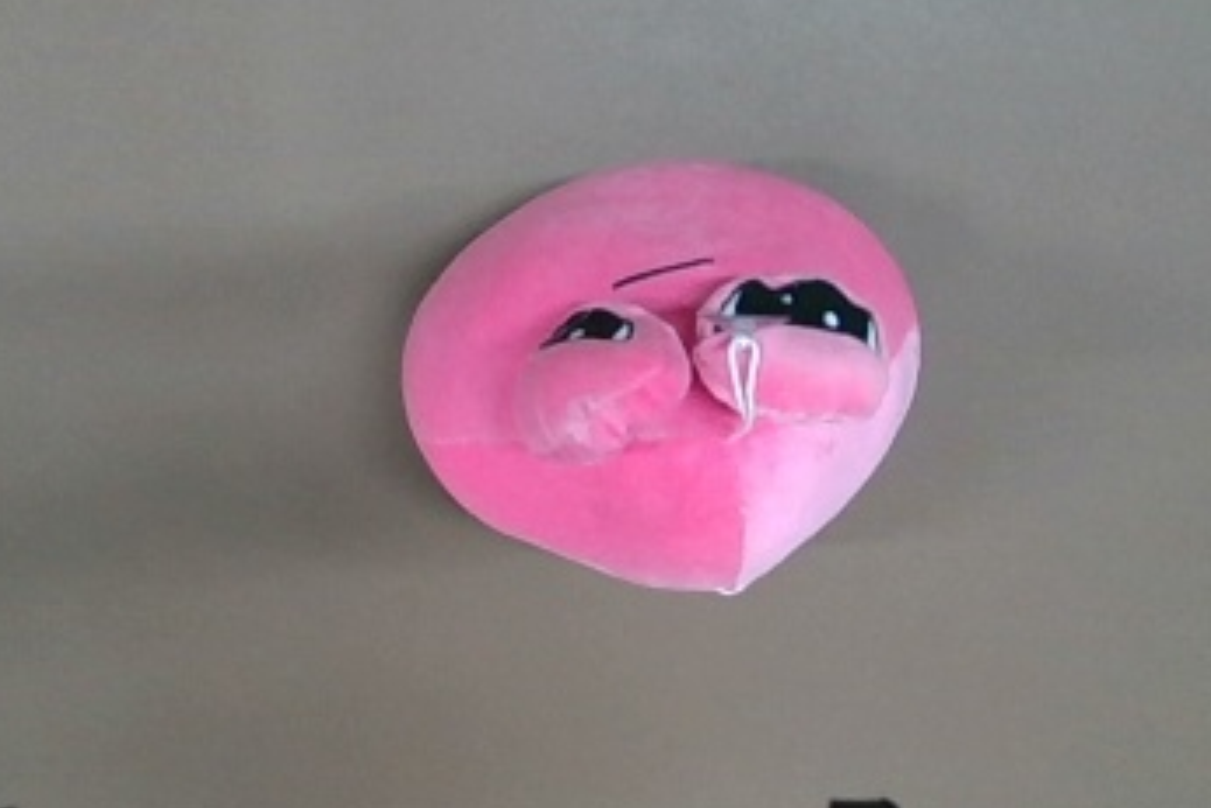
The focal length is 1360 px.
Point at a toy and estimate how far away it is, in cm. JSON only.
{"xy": [656, 376], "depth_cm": 37.7}
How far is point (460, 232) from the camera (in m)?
0.563
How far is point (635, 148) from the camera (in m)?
0.553
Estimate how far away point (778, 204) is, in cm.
46.8
